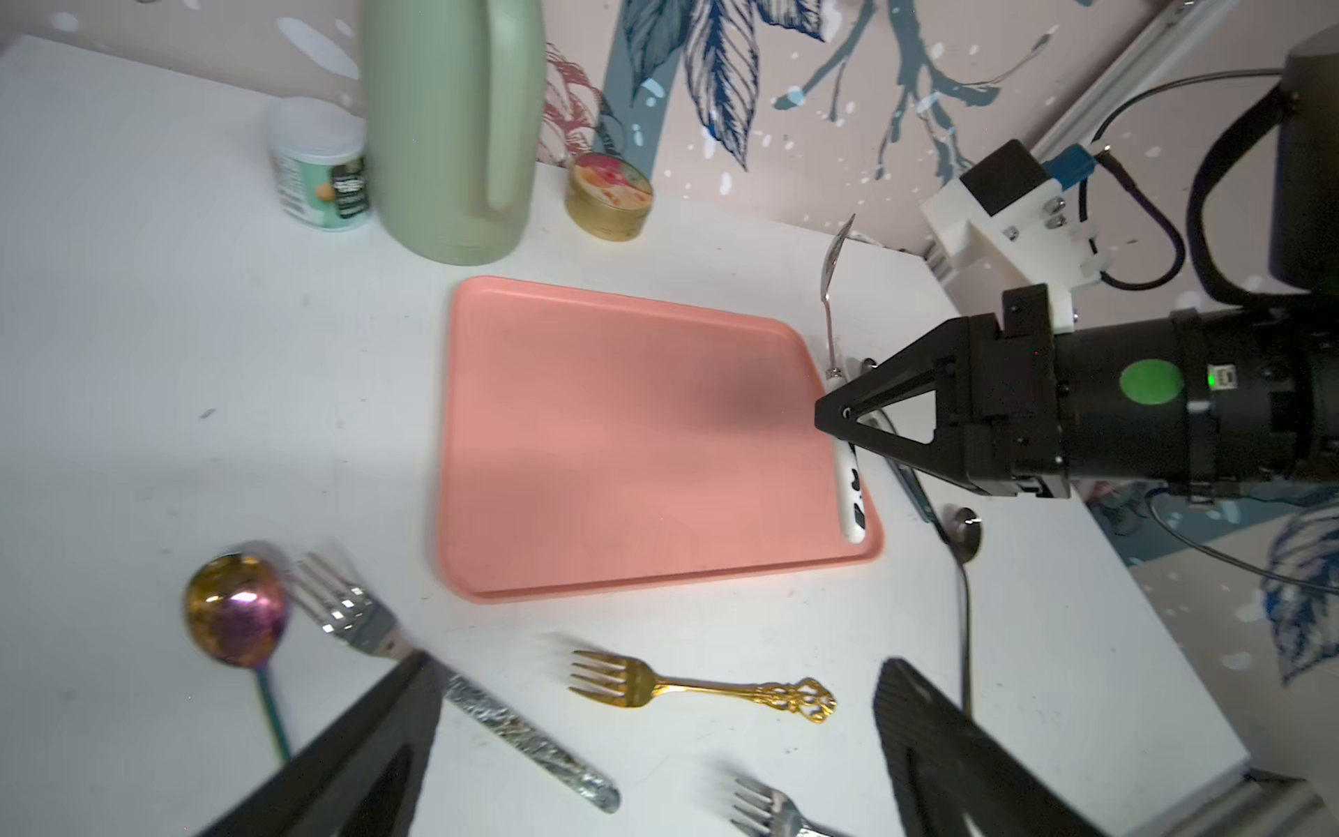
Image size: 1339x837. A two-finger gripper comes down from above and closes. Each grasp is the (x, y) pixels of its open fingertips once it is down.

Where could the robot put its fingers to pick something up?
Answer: [[165, 649], [312, 585]]

